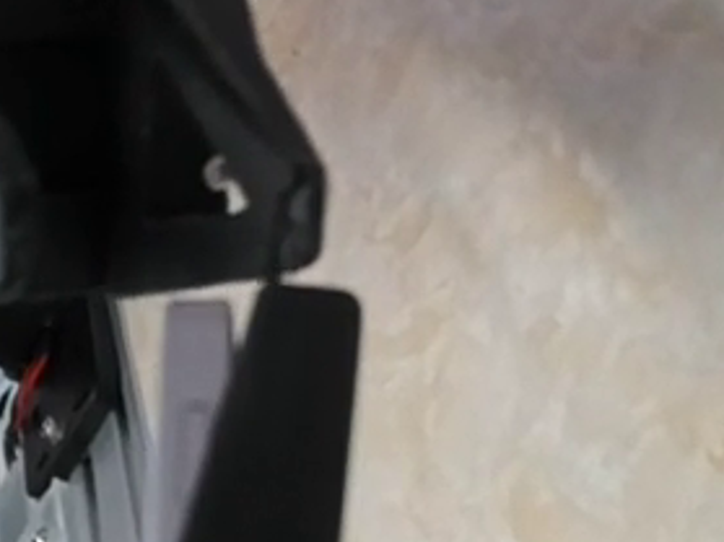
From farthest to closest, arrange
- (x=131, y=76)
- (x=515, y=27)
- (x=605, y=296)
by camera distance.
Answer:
(x=515, y=27) > (x=605, y=296) > (x=131, y=76)

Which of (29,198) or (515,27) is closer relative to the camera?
(29,198)

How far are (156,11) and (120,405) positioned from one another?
32.8 centimetres

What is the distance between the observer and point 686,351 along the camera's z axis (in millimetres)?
269

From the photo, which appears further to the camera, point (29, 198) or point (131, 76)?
point (131, 76)

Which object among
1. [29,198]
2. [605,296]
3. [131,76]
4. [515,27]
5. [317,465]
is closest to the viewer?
[317,465]

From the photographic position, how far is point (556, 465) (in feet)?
0.95

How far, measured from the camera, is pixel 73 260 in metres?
0.24

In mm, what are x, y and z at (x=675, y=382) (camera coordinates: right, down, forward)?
(64, 22, 268)

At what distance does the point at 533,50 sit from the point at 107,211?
0.521 feet

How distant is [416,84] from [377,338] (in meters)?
0.09

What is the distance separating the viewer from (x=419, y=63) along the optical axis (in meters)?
0.41

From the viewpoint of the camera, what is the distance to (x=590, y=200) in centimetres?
31.4

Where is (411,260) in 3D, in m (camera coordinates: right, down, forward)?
(0.014, -0.003, 0.373)

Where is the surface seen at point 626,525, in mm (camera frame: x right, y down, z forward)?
(54, 51, 265)

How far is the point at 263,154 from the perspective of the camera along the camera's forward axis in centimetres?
18.2

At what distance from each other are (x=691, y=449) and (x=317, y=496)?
173mm

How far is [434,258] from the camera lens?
1.194 feet

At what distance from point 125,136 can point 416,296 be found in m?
0.15

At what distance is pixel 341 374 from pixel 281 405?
0.01 m

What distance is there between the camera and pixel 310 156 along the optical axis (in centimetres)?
17.8

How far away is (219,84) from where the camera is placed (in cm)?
19.3
